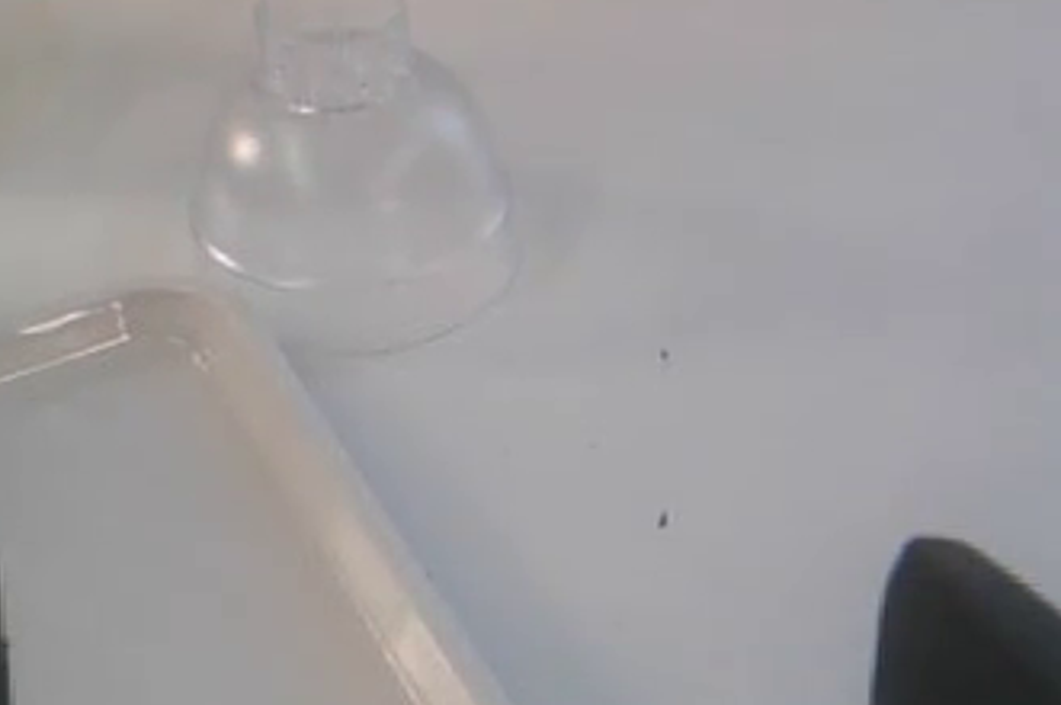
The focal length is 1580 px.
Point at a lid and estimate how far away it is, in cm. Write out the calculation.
Position in the image: (350, 174)
Endpoints: (270, 1), (402, 345)
Size in the image = √((402 − 270)² + (345 − 1)²) = 368 px
Real size ≈ 10.0 cm
Depth = focal length × real size / size in the image = 1580 × 10.0 / 368 = 42.9 cm
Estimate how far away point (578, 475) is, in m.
0.362
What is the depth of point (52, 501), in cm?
36.5
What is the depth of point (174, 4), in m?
0.579
